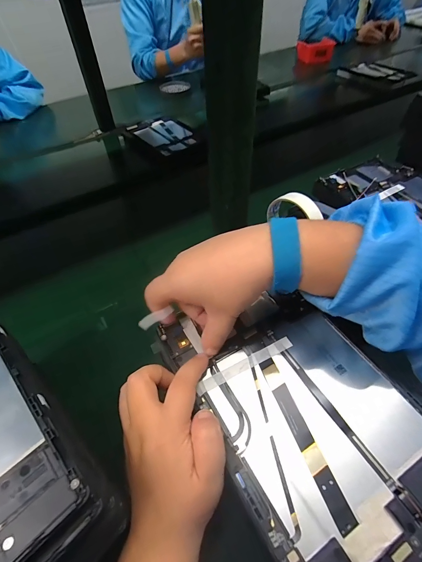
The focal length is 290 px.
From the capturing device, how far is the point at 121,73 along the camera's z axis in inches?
50.56

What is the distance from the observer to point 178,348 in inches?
10.31

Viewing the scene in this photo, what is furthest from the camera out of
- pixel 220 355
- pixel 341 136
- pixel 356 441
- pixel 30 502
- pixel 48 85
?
pixel 48 85

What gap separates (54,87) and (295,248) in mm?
2300

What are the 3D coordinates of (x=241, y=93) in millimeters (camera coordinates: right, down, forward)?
(33, -200, 308)

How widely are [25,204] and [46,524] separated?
1.32 meters

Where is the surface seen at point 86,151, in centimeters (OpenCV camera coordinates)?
(-55.8, -58.0, 129.2)

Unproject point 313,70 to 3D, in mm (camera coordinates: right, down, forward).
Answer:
(544, -1118, 1535)

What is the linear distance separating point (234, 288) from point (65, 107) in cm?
132.7

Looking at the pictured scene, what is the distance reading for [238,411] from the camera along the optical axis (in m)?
0.23

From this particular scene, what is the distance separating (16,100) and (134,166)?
501mm

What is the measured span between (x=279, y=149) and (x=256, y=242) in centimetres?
127.9

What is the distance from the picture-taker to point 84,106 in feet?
3.89

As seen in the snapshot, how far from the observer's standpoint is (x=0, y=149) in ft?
3.51

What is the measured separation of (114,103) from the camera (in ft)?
4.53

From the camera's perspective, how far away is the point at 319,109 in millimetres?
1704

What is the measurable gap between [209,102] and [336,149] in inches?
41.05

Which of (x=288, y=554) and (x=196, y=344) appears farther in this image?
(x=196, y=344)

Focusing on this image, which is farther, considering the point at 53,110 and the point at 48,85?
the point at 48,85

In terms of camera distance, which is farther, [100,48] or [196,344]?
[100,48]

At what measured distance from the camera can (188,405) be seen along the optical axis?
21.6cm

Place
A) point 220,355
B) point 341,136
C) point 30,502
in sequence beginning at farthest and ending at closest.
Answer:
point 341,136, point 220,355, point 30,502

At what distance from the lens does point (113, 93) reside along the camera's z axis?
53.14 inches
